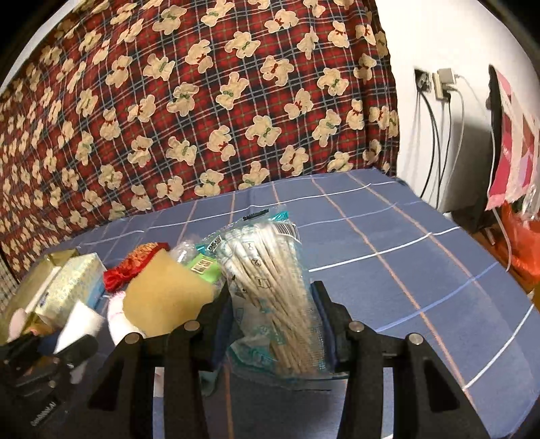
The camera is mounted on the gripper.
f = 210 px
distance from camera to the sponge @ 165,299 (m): 0.131
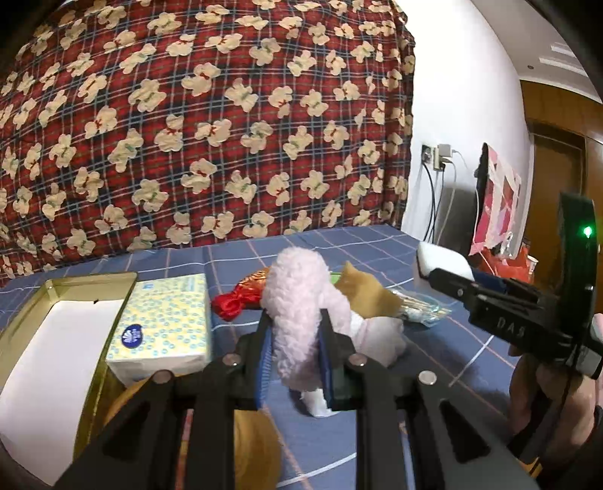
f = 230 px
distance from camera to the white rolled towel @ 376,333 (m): 0.187
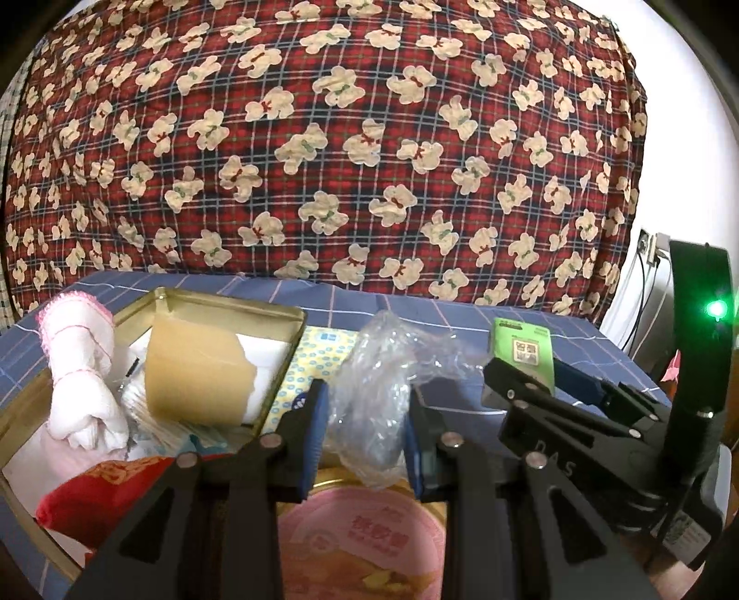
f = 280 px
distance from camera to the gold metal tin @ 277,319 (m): 0.281
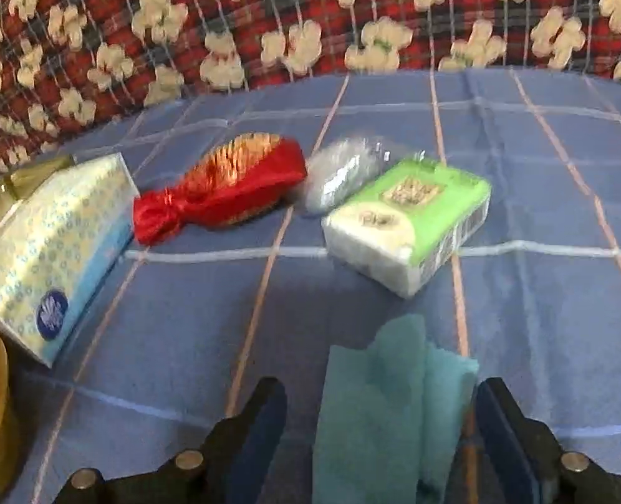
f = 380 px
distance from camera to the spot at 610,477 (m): 0.053
